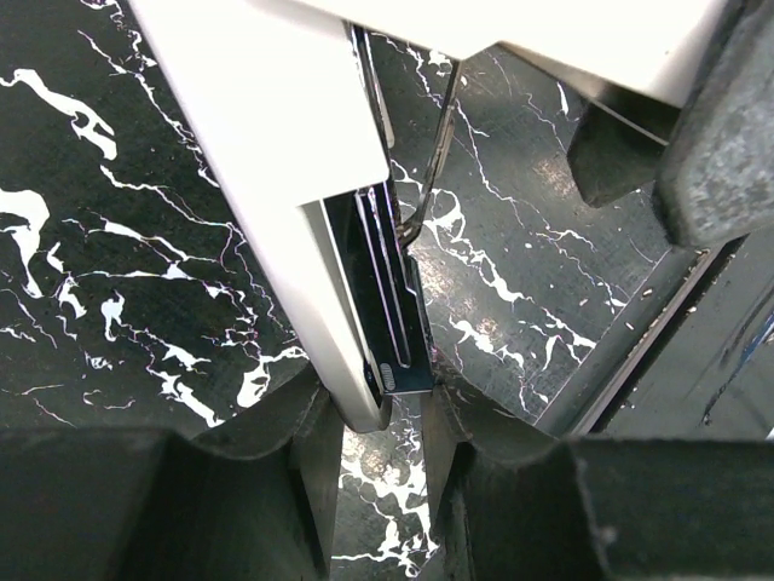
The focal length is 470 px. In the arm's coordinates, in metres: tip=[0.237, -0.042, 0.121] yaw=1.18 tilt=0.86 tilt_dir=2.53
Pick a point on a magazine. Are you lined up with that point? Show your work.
Magazine: pixel (385, 317)
Going straight down, the gripper lands at: (382, 356)
Error right in the image ≈ -0.011 m
Error up in the image ≈ 0.015 m
Image right, in the arm's axes = (cos(yaw), sin(yaw)) = (cos(1.18), sin(1.18)) = (0.381, 0.925)
Image up, in the arm's axes = (-sin(yaw), cos(yaw)) = (-0.925, 0.381)
Move = error right · image right + error up · image up = -0.011 · (0.381, 0.925) + 0.015 · (-0.925, 0.381) = (-0.018, -0.004) m
New position = tip + move = (0.237, -0.042) + (-0.018, -0.004) = (0.219, -0.046) m
Length of the move = √((-0.018)² + (-0.004)²) = 0.018 m
Lined up (within 0.02 m)? 0.018 < 0.02, so yes
